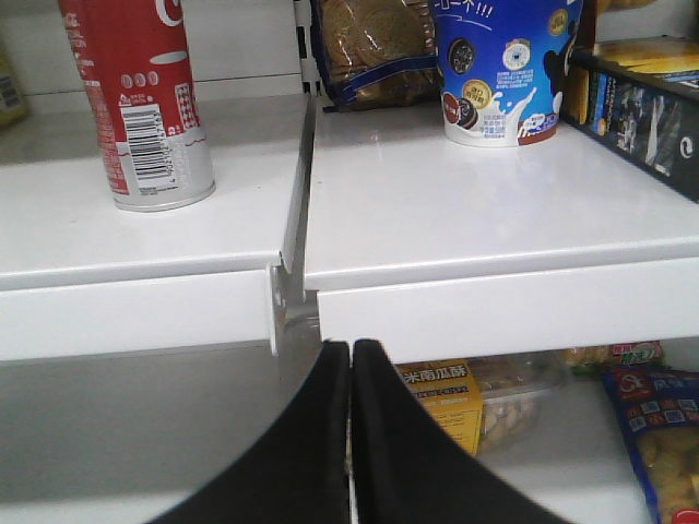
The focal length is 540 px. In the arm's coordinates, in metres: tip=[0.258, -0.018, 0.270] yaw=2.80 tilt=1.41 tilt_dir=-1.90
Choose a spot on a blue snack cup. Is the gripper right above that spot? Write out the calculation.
Blue snack cup: at (508, 70)
Going straight down, the gripper lands at: (352, 430)
Offset right in the picture ~ 0.088 m
Offset up in the picture ~ 0.212 m
Picture right, in the arm's axes = (cos(yaw), sin(yaw)) = (cos(2.80), sin(2.80)) = (-0.942, 0.335)
Picture up, in the arm's axes = (-sin(yaw), cos(yaw)) = (-0.335, -0.942)
Move = offset right * picture right + offset up * picture up = 0.088 * (-0.942, 0.335) + 0.212 * (-0.335, -0.942) = (-0.154, -0.170) m
Target = tip + move = (0.258, -0.018) + (-0.154, -0.170) = (0.104, -0.188) m
Distance to move = sqrt((-0.154)**2 + (-0.170)**2) = 0.229 m
Lined up (within 0.02 m)? 0.229 >= 0.02, so no
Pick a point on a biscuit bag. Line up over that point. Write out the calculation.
Biscuit bag: at (371, 44)
Going straight down, the gripper lands at: (352, 430)
Offset right in the picture ~ 0.020 m
Offset up in the picture ~ 0.343 m
Picture right, in the arm's axes = (cos(yaw), sin(yaw)) = (cos(2.80), sin(2.80)) = (-0.942, 0.335)
Picture up, in the arm's axes = (-sin(yaw), cos(yaw)) = (-0.335, -0.942)
Move = offset right * picture right + offset up * picture up = 0.020 * (-0.942, 0.335) + 0.343 * (-0.335, -0.942) = (-0.134, -0.316) m
Target = tip + move = (0.258, -0.018) + (-0.134, -0.316) = (0.124, -0.334) m
Distance to move = sqrt((-0.134)**2 + (-0.316)**2) = 0.343 m
Lined up before moving (within 0.02 m)? 0.343 >= 0.02, so no
